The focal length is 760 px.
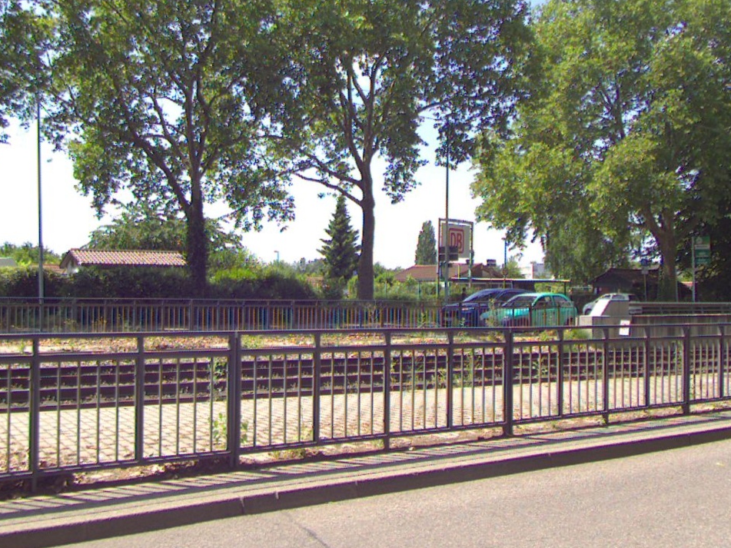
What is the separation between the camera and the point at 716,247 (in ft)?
182

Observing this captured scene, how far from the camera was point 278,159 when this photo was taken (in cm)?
3990

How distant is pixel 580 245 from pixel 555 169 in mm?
12249

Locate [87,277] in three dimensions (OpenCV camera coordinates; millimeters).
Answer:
(-10993, 118, 28666)

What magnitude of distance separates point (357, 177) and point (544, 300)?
1424cm

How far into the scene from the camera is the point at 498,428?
7.05 m

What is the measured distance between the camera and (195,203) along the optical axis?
31430mm

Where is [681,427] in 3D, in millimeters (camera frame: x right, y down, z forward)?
(3025, 1443, 7894)

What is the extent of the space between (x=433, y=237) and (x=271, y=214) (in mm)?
10864

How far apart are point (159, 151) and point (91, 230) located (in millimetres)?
15529

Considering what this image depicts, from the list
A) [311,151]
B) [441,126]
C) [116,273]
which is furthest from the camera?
[311,151]

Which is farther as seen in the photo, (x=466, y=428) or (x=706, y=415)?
(x=706, y=415)

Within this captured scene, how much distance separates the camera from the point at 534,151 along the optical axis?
1852 inches

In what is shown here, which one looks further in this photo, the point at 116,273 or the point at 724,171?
the point at 724,171

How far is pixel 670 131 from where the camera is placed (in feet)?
170

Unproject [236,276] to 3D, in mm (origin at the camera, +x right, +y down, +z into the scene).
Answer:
(-6707, 114, 38492)

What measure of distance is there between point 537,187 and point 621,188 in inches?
192

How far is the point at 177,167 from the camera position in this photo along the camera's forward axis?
36124 mm

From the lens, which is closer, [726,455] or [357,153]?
[726,455]

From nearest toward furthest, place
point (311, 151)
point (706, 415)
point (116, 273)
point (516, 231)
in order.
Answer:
point (706, 415) < point (116, 273) < point (311, 151) < point (516, 231)

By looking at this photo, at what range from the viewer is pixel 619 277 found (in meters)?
56.7

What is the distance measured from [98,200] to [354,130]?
17940 mm

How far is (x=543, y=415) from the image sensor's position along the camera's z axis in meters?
7.46
